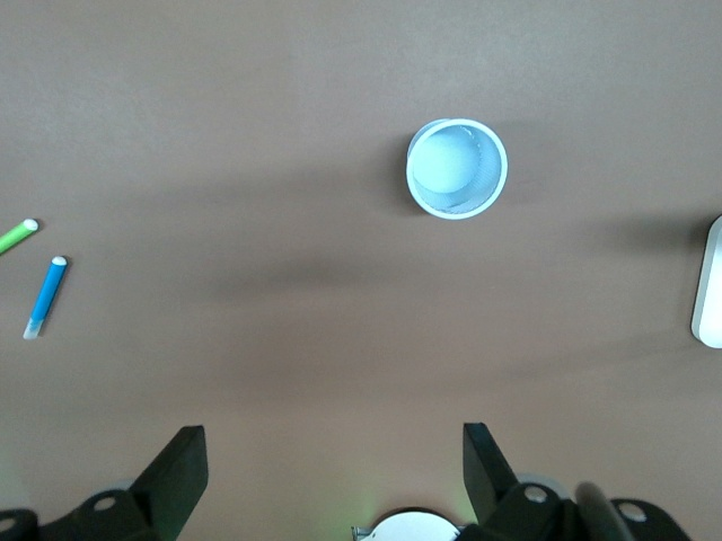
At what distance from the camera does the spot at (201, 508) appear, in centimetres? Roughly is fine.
Approximately 68 cm
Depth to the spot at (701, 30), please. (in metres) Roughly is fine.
Approximately 0.42 m
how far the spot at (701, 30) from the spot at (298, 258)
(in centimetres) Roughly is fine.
Approximately 48 cm
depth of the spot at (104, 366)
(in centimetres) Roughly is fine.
Approximately 60 cm
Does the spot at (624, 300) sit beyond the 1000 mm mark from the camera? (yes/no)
No
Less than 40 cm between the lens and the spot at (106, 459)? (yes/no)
No
